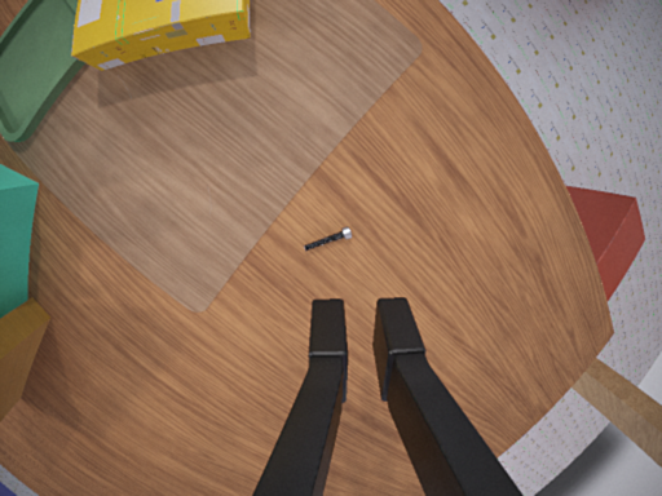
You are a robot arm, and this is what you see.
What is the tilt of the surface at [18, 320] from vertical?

Roughly 0 deg

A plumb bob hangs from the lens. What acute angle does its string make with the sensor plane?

Roughly 73 deg

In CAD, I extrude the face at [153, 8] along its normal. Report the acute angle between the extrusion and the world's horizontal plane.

Roughly 90 deg

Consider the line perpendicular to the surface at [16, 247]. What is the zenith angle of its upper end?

Roughly 90 deg

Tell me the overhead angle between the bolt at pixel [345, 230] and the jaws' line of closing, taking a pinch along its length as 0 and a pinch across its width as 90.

Roughly 18 deg

